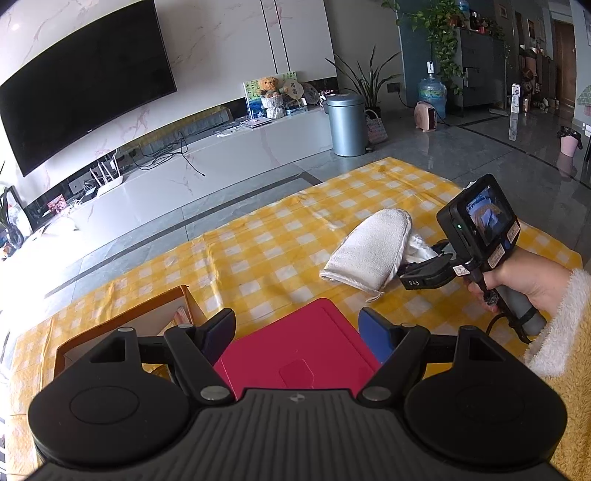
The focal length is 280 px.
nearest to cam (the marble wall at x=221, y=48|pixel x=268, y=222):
pixel x=268, y=222
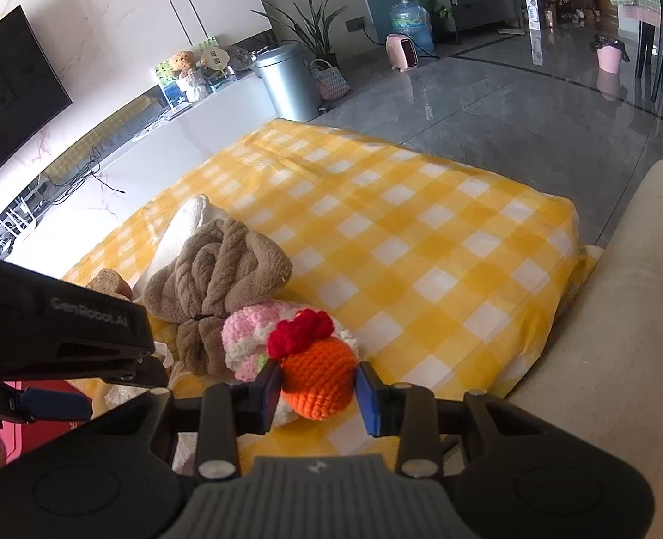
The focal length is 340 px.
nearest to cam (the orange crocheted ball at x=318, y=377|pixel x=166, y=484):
pixel x=166, y=484
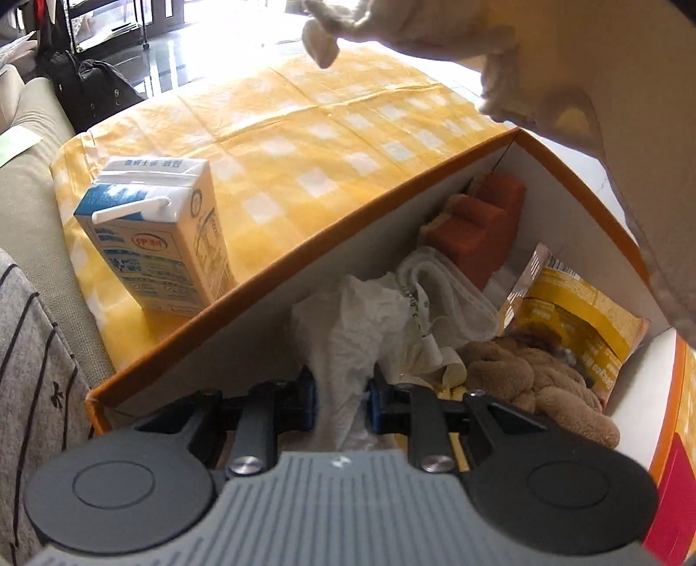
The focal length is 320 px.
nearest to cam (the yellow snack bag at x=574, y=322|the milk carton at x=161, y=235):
the milk carton
